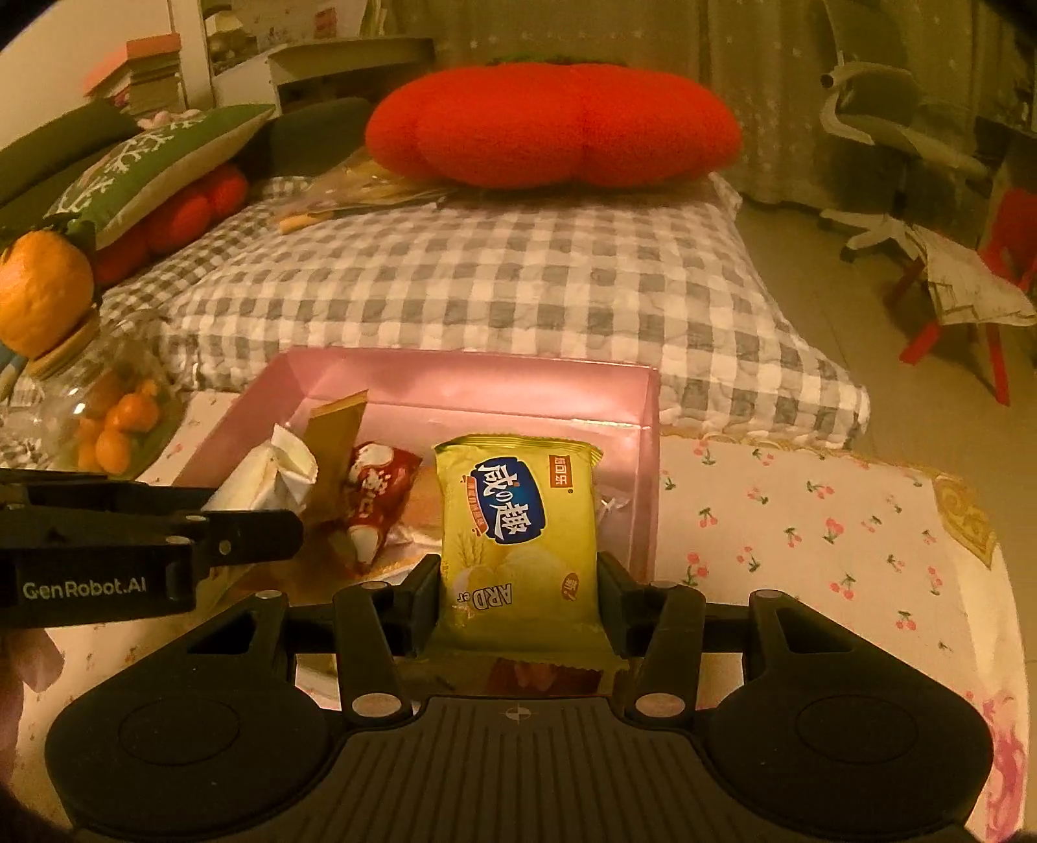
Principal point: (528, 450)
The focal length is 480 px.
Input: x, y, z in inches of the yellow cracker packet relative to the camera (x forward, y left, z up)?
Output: [5.1, 0.0, -1.0]
